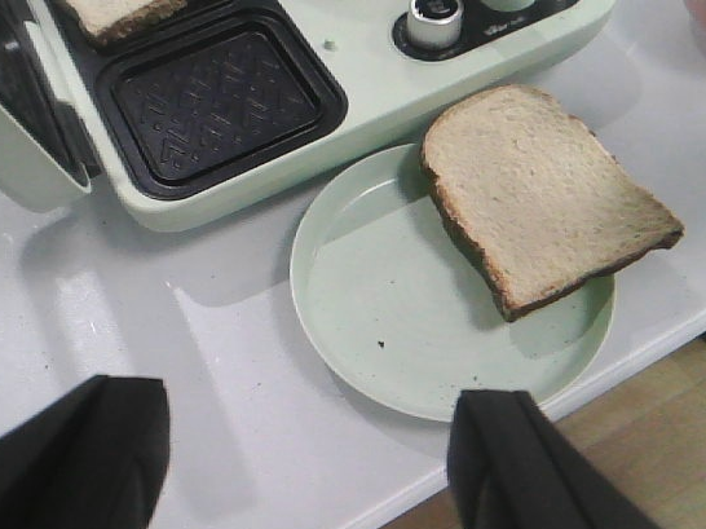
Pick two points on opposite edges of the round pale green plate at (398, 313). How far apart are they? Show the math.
Actual span ≈ 17.6 cm
Edges: (306, 214), (564, 387)
Span in pixels = √((564 − 306)² + (387 − 214)²) = 311 px
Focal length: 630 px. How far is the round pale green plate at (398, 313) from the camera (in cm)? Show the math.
Distance from the camera = focal length × actual span ÷ span in pixels = 630 × 17.6 ÷ 311 = 35.7 cm
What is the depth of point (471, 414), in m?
0.103
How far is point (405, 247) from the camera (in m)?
0.395
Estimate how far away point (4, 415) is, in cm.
36.2
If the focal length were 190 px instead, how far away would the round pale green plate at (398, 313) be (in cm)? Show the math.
Distance from the camera = focal length × actual span ÷ span in pixels = 190 × 17.6 ÷ 311 = 10.8 cm
